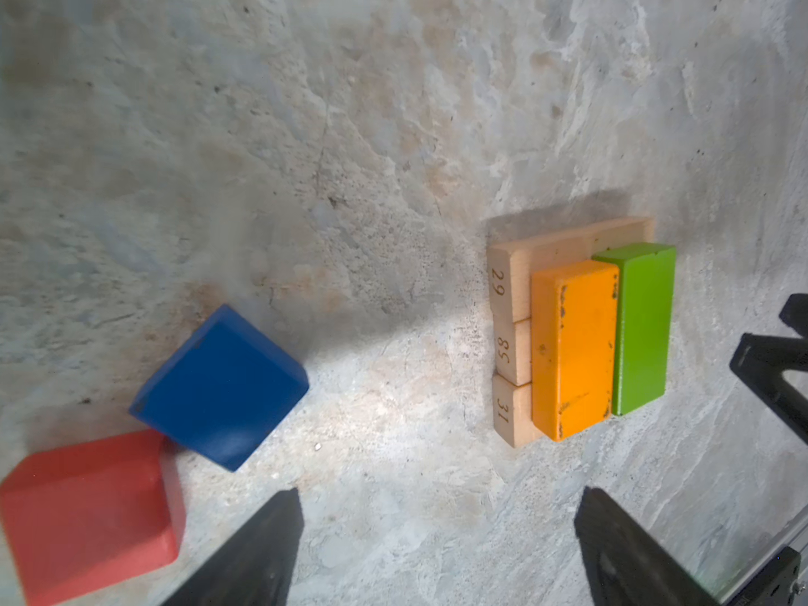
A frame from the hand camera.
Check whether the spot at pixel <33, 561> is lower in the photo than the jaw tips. Yes
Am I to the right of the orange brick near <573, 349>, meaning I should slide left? No
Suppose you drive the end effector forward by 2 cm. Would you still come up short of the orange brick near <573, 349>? Yes
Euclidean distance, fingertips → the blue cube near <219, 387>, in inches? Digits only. 2.4
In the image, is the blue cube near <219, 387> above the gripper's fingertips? Yes
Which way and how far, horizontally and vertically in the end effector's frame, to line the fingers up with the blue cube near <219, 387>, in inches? 2.2 left / 1.0 up
